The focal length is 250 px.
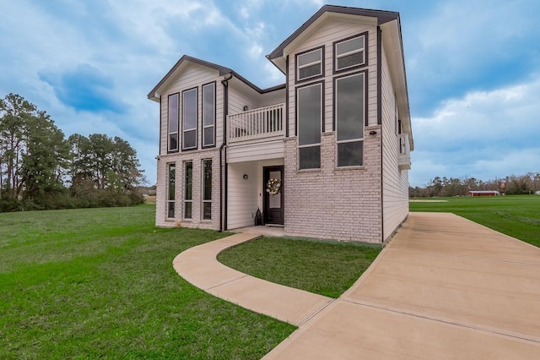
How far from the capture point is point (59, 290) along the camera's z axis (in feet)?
12.2

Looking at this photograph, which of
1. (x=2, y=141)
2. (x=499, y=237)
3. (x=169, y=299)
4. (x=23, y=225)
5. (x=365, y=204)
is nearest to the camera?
(x=169, y=299)

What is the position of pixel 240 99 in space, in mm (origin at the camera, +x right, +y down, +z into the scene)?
(-1173, -3247, 10109)

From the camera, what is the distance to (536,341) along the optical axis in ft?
7.59

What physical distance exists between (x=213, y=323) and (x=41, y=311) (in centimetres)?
220

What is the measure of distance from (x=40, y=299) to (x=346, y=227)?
6200 millimetres

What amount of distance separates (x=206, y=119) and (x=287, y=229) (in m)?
5.32

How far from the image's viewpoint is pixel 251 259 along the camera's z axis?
5391mm

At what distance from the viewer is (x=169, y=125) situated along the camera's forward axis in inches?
422

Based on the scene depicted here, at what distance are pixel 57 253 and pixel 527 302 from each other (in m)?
8.96

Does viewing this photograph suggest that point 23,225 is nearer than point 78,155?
Yes

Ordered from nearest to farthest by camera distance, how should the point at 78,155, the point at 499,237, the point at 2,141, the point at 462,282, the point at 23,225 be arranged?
the point at 462,282, the point at 499,237, the point at 23,225, the point at 2,141, the point at 78,155

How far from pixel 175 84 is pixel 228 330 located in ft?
34.1

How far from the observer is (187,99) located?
10305mm

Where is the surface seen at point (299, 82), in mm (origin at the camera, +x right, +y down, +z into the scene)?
(921, -2997, 7715)

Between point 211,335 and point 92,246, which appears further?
point 92,246

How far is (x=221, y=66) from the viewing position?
914 centimetres

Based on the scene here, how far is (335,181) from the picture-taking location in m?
6.99

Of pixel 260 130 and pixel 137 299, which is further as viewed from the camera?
pixel 260 130

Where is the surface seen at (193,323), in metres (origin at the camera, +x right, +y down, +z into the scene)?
(-0.82, 1.53, 2.68)

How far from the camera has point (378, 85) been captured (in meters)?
6.46

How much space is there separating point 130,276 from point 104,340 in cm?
207

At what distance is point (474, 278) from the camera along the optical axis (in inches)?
163
